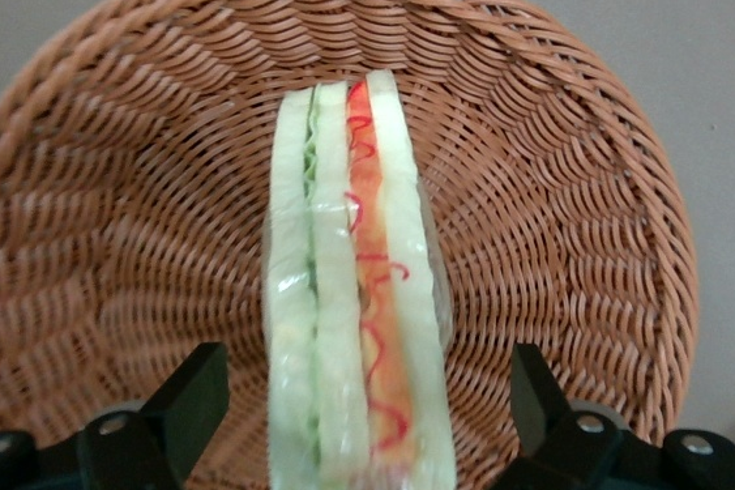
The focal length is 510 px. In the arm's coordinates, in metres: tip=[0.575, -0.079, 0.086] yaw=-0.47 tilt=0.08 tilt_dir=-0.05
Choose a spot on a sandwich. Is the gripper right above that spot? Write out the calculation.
Sandwich: at (357, 302)
Where the gripper would land: (373, 354)
Offset right in the picture ~ -0.004 m
Offset up in the picture ~ 0.024 m
Picture right, in the arm's axes = (cos(yaw), sin(yaw)) = (cos(-0.47), sin(-0.47)) = (0.892, -0.453)
Picture up, in the arm's axes = (-sin(yaw), cos(yaw)) = (0.453, 0.892)
Move = offset right * picture right + offset up * picture up = -0.004 * (0.892, -0.453) + 0.024 * (0.453, 0.892) = (0.007, 0.023) m
New position = tip + move = (0.575, -0.079) + (0.007, 0.023) = (0.582, -0.056) m
Distance to move = sqrt(0.007**2 + 0.023**2) = 0.024 m
Lined up (within 0.02 m)? 0.024 >= 0.02, so no
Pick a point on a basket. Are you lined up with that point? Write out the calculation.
Basket: at (564, 199)
Where the gripper would land: (373, 354)
Offset right in the picture ~ 0.087 m
Offset up in the picture ~ 0.040 m
Picture right, in the arm's axes = (cos(yaw), sin(yaw)) = (cos(-0.47), sin(-0.47)) = (0.892, -0.453)
Picture up, in the arm's axes = (-sin(yaw), cos(yaw)) = (0.453, 0.892)
Move = offset right * picture right + offset up * picture up = 0.087 * (0.892, -0.453) + 0.040 * (0.453, 0.892) = (0.096, -0.004) m
New position = tip + move = (0.575, -0.079) + (0.096, -0.004) = (0.671, -0.083) m
Distance to move = sqrt(0.096**2 + (-0.004)**2) = 0.096 m
Lined up (within 0.02 m)? 0.096 >= 0.02, so no
